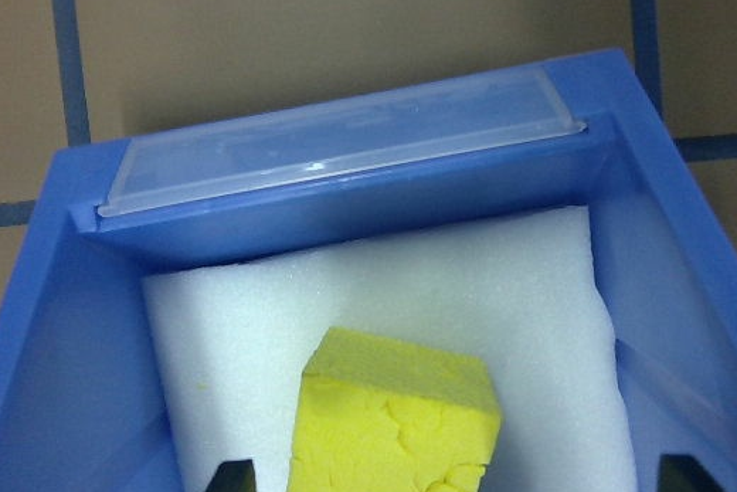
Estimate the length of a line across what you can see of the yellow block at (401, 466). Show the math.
Real size ≈ 5.4 cm
Edge pixels: (292, 449), (479, 479)
Size in pixels = √((479 − 292)² + (479 − 449)²) = 189 px
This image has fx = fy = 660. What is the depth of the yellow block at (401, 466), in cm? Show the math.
Depth = focal length × real size ÷ size in pixels = 660 × 5.4 ÷ 189 = 18.9 cm
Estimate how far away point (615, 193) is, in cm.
21.0
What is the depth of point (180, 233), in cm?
22.0
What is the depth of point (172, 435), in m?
0.25
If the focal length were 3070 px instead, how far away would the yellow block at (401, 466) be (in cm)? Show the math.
Depth = focal length × real size ÷ size in pixels = 3070 × 5.4 ÷ 189 = 87.7 cm
